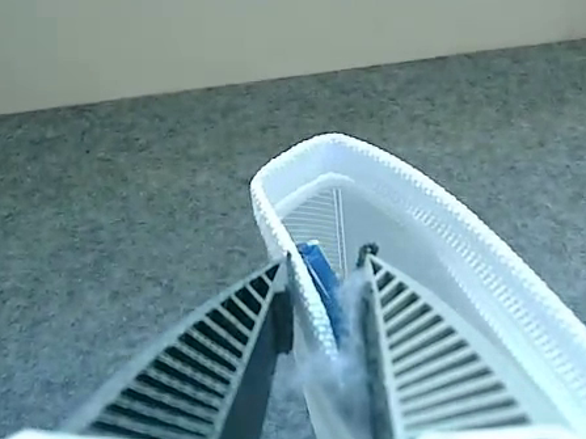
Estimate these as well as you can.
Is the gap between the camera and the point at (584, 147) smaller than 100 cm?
Yes.
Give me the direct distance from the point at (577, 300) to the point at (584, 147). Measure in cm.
17.2 cm.
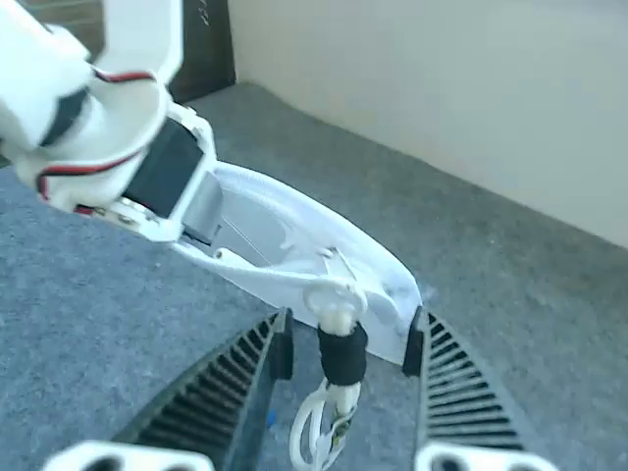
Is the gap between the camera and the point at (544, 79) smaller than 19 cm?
No.
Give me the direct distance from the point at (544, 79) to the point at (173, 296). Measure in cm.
39.8 cm.
